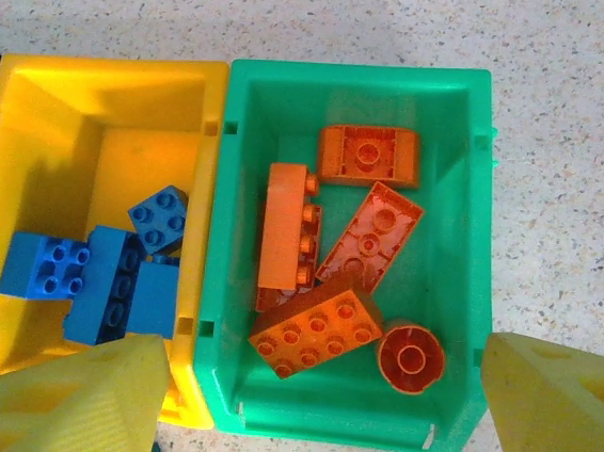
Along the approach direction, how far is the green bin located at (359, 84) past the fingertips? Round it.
approx. 13 cm
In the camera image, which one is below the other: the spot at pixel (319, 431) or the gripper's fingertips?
the spot at pixel (319, 431)
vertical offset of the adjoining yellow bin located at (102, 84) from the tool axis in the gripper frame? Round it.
up 3 cm
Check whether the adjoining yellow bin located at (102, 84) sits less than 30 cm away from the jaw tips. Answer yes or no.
yes
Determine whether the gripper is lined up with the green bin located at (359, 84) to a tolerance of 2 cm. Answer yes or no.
no
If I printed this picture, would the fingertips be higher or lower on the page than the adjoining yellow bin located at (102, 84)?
lower
